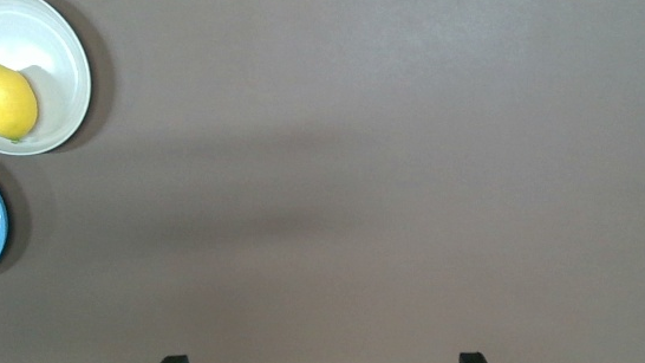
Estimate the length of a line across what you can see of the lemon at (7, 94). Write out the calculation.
True span ≈ 7.9 cm
Opposite edges: (7, 67), (7, 137)
Apparent span = 137 - 67 = 70 px
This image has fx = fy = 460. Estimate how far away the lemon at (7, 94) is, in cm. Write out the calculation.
Depth = focal length * true span / apparent span = 460 * 7.9 / 70 = 51.9 cm
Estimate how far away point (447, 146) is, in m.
0.560
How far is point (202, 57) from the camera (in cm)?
54.2
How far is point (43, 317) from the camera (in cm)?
62.1
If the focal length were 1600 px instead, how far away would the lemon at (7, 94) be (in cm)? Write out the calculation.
Depth = focal length * true span / apparent span = 1600 * 7.9 / 70 = 180.6 cm
